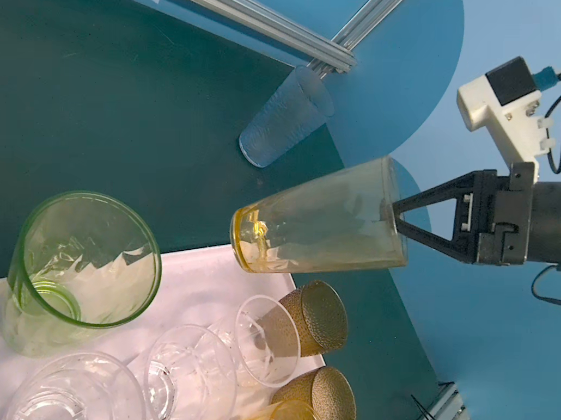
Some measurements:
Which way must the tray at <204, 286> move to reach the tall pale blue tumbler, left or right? right
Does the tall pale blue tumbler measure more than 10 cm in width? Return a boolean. false
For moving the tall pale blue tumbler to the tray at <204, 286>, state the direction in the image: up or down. down
